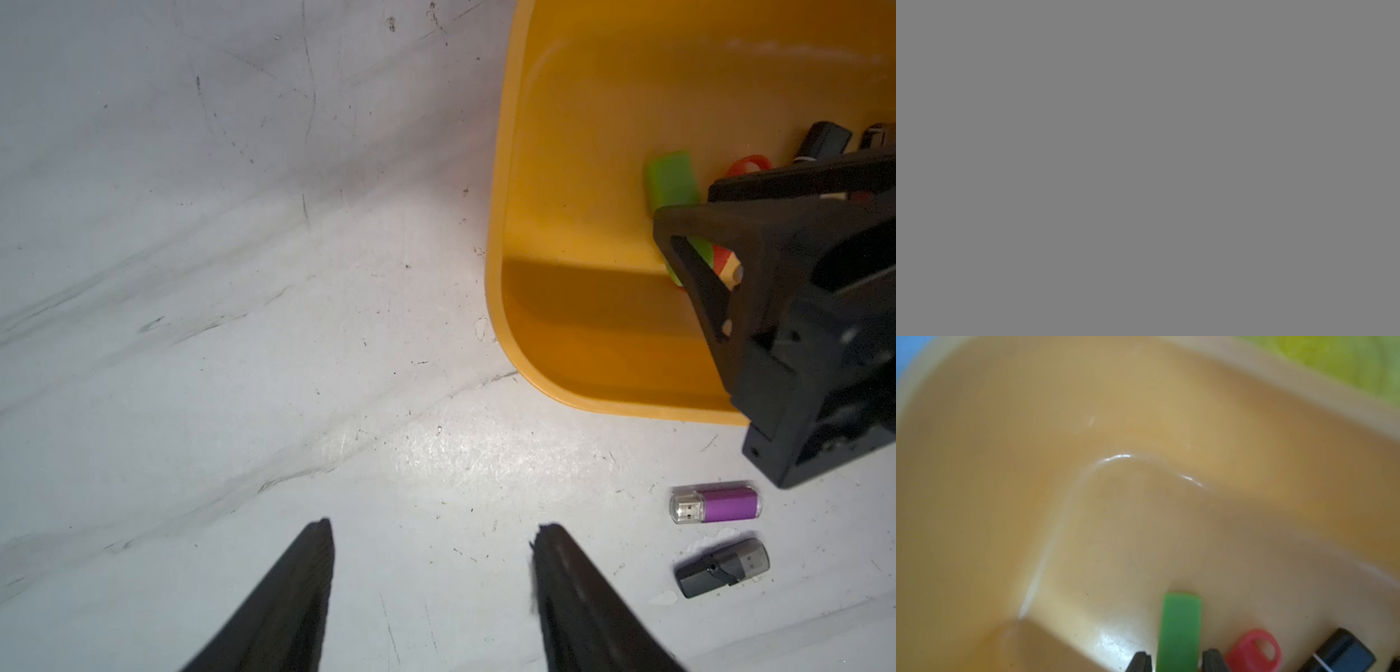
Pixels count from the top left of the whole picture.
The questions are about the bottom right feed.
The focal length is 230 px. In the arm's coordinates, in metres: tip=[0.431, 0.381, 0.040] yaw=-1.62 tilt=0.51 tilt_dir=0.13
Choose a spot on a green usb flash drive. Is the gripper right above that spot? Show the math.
Green usb flash drive: pixel (1177, 651)
Where the gripper would land: (1176, 664)
Error right in the picture ≈ 0.000 m
Error up in the picture ≈ 0.006 m
Picture right, in the arm's axes = (cos(yaw), sin(yaw)) = (cos(-1.62), sin(-1.62)) = (-0.049, -0.999)
Picture up, in the arm's axes = (-sin(yaw), cos(yaw)) = (0.999, -0.049)
Move = error right * picture right + error up * picture up = 0.000 * (-0.049, -0.999) + 0.006 * (0.999, -0.049) = (0.006, 0.000) m
Goal = tip + move = (0.431, 0.381) + (0.006, 0.000) = (0.437, 0.381) m
Distance to move = sqrt(0.006^2 + 0.000^2) = 0.006 m
Lined up (within 0.02 m)? 0.006 < 0.02, so yes
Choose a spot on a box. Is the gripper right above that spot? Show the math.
Box: pixel (960, 441)
Where the gripper would land: (1176, 664)
Error right in the picture ≈ -0.069 m
Error up in the picture ≈ 0.079 m
Picture right, in the arm's axes = (cos(yaw), sin(yaw)) = (cos(-1.62), sin(-1.62)) = (-0.049, -0.999)
Picture up, in the arm's axes = (-sin(yaw), cos(yaw)) = (0.999, -0.049)
Move = error right * picture right + error up * picture up = -0.069 * (-0.049, -0.999) + 0.079 * (0.999, -0.049) = (0.082, 0.065) m
Goal = tip + move = (0.431, 0.381) + (0.082, 0.065) = (0.513, 0.446) m
Distance to move = sqrt(0.082^2 + 0.065^2) = 0.105 m
Lined up (within 0.02 m)? 0.105 >= 0.02, so no
